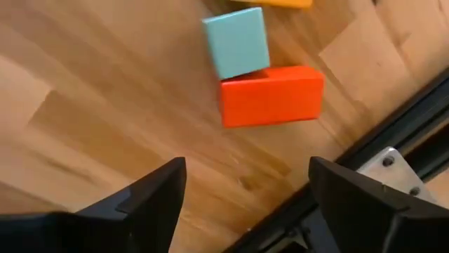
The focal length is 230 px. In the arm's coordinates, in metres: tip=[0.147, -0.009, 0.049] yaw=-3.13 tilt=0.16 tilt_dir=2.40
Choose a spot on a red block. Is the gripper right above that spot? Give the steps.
Red block: at (271, 95)
Going straight down, the gripper lands at: (239, 129)
Gap right in the image ≈ 0.019 m
Gap up in the image ≈ 0.021 m
Image right, in the arm's axes = (cos(yaw), sin(yaw)) = (cos(-3.13), sin(-3.13)) = (-1.000, -0.012)
Image up, in the arm's axes = (-sin(yaw), cos(yaw)) = (0.012, -1.000)
Move = gap right × image right + gap up × image up = 0.019 × (-1.000, -0.012) + 0.021 × (0.012, -1.000) = (-0.019, -0.021) m
Goal = tip + move = (0.147, -0.009) + (-0.019, -0.021) = (0.128, -0.030) m
Length of the move = √((-0.019)² + (-0.021)²) = 0.028 m
Lined up (within 0.02 m)? 0.028 ≥ 0.02, so no
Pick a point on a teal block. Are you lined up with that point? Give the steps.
Teal block: at (236, 28)
Going straight down, the gripper lands at: (239, 129)
Gap right in the image ≈ -0.002 m
Gap up in the image ≈ 0.058 m
Image right, in the arm's axes = (cos(yaw), sin(yaw)) = (cos(-3.13), sin(-3.13)) = (-1.000, -0.012)
Image up, in the arm's axes = (-sin(yaw), cos(yaw)) = (0.012, -1.000)
Move = gap right × image right + gap up × image up = -0.002 × (-1.000, -0.012) + 0.058 × (0.012, -1.000) = (0.003, -0.058) m
Goal = tip + move = (0.147, -0.009) + (0.003, -0.058) = (0.150, -0.067) m
Length of the move = √(0.003² + (-0.058)²) = 0.058 m
Lined up (within 0.02 m)? 0.058 ≥ 0.02, so no
